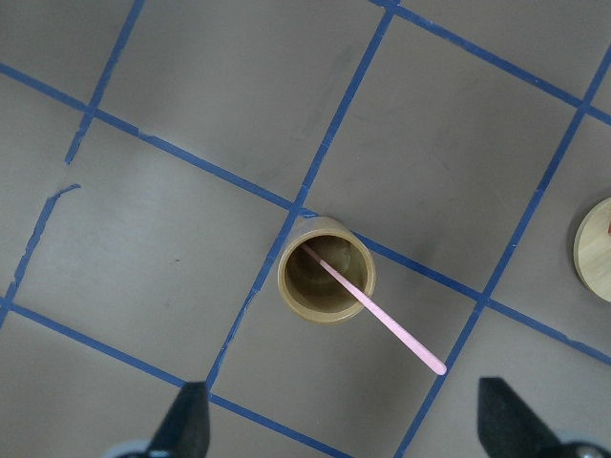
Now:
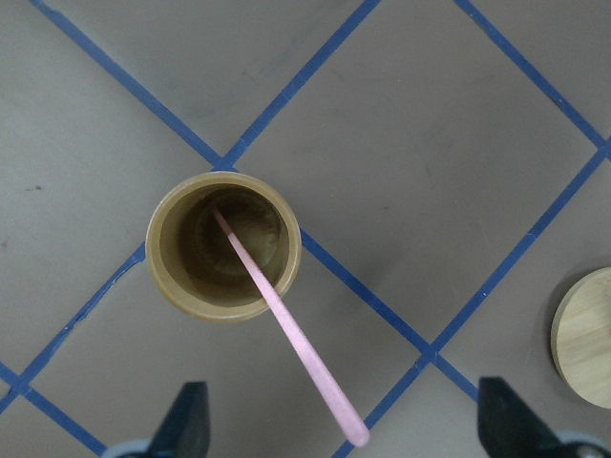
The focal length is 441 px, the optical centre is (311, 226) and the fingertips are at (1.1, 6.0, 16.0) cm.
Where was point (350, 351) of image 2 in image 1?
[423, 314]
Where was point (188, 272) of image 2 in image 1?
[301, 293]
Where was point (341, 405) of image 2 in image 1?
[426, 356]
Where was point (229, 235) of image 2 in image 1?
[320, 262]
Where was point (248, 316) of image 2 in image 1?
[352, 314]
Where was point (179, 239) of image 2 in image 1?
[289, 273]
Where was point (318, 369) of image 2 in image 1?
[405, 335]
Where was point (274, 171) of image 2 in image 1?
[332, 201]
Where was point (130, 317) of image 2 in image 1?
[263, 330]
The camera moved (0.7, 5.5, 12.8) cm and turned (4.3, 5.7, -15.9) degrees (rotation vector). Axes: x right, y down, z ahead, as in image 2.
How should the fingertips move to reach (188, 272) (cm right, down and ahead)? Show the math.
In image 1: (301, 293)
Lens distortion: small
Corrected for the turn = (301, 293) rotated by (-4.3, -5.7, 15.9) degrees = (234, 316)
Shift in x = 234 − 188 = 46 px
Pixels from centre = 234 − 311 = -77 px
Depth = (focal length × move right − pixels from centre × move ahead) ÷ shift = (441 × 0.7 − (-77) × 12.8) ÷ 46 = (308.7 − (-985.6)) ÷ 46 = 1294.3 ÷ 46 = 28.1 cm
Right of the camera = (x − centre x) × depth ÷ focal length = (188 − 311) × 28.1 ÷ 441 = -7.8 cm
Down from the camera = (y − centre y) × depth ÷ focal length = (272 − 226) × 28.1 ÷ 441 = 2.9 cm
Offset = (right, down, depth) − fingertips = (-7.8, 2.9, 28.1) − (1.1, 6.0, 16.0) = (-8.9, -3.1, 12.1) cm
Would closing now pinch that exact spot? no
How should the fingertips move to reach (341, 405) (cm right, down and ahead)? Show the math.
In image 1: (426, 356)
Lens distortion: small
Corrected for the turn = (426, 356) rotated by (-4.3, -5.7, 15.9) degrees = (339, 411)
Shift in y = 411 − 405 = 6 px, too small to triangulate
Depth ≈ 16.8 cm
Right of the camera = (x − centre x) × depth ÷ focal length = (341 − 311) × 16.8 ÷ 441 = 1.1 cm
Down from the camera = (y − centre y) × depth ÷ focal length = (405 − 226) × 16.8 ÷ 441 = 6.8 cm
Offset = (right, down, depth) − fingertips = (1.1, 6.8, 16.8) − (1.1, 6.0, 16.0) = (0.0, 0.8, 0.8) cm
Would closing now pinch that exact spot? maybe
